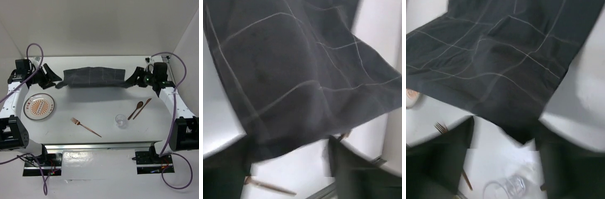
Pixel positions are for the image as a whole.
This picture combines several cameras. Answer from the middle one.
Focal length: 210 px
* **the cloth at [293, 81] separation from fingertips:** 6.2 centimeters
